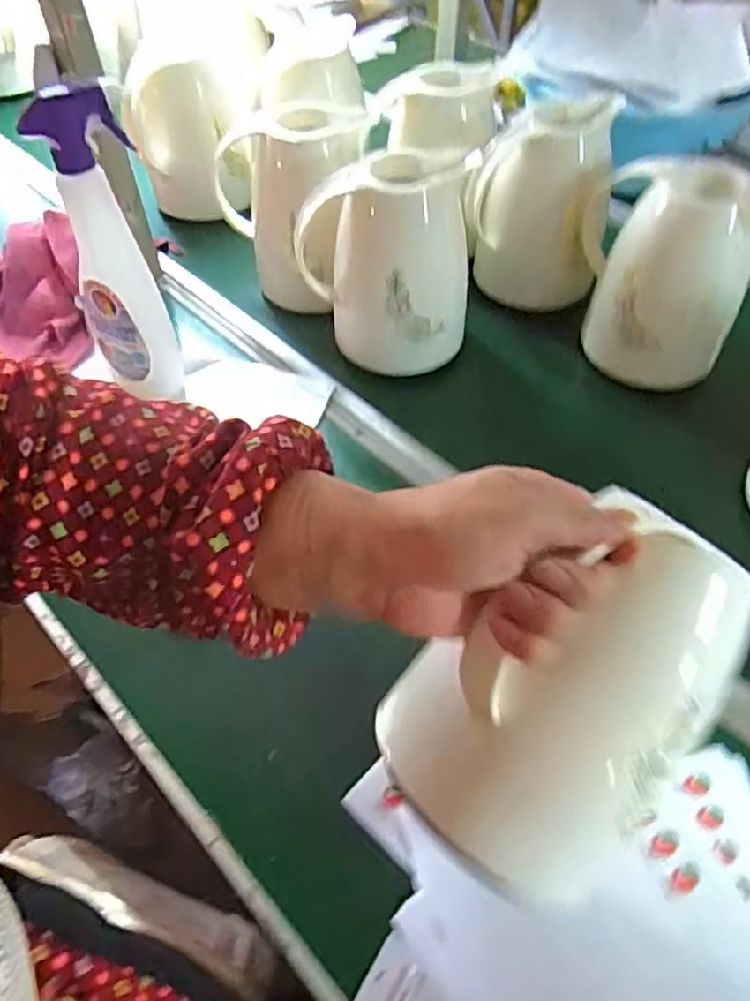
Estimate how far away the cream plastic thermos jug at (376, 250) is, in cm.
71.4
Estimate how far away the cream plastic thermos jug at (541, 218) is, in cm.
77.2
